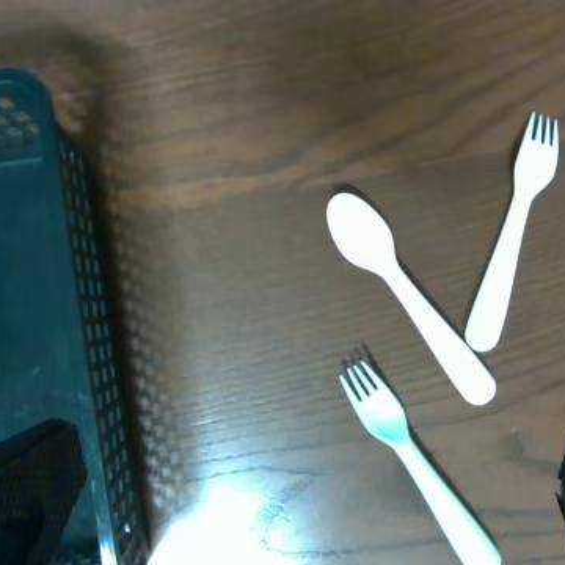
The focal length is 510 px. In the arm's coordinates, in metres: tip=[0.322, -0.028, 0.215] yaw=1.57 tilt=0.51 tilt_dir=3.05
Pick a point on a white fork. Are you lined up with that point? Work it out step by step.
White fork: pixel (535, 164)
Going straight down, the gripper lands at: (300, 364)
Error right in the picture ≈ 0.150 m
Error up in the picture ≈ 0.127 m
Picture right, in the arm's axes = (cos(yaw), sin(yaw)) = (cos(1.57), sin(1.57)) = (0.001, 1.000)
Picture up, in the arm's axes = (-sin(yaw), cos(yaw)) = (-1.000, 0.001)
Move = error right × picture right + error up × picture up = 0.150 × (0.001, 1.000) + 0.127 × (-1.000, 0.001) = (-0.127, 0.150) m
Target = tip + move = (0.322, -0.028) + (-0.127, 0.150) = (0.195, 0.122) m
Length of the move = √((-0.127)² + 0.150²) = 0.197 m
Lined up (within 0.02 m)? 0.197 ≥ 0.02, so no
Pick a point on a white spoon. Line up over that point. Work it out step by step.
White spoon: pixel (358, 228)
Going straight down, the gripper lands at: (300, 364)
Error right in the picture ≈ 0.035 m
Error up in the picture ≈ 0.084 m
Picture right, in the arm's axes = (cos(yaw), sin(yaw)) = (cos(1.57), sin(1.57)) = (0.001, 1.000)
Picture up, in the arm's axes = (-sin(yaw), cos(yaw)) = (-1.000, 0.001)
Move = error right × picture right + error up × picture up = 0.035 × (0.001, 1.000) + 0.084 × (-1.000, 0.001) = (-0.084, 0.035) m
Target = tip + move = (0.322, -0.028) + (-0.084, 0.035) = (0.238, 0.007) m
Length of the move = √((-0.084)² + 0.035²) = 0.091 m
Lined up already (within 0.02 m)? 0.091 ≥ 0.02, so no
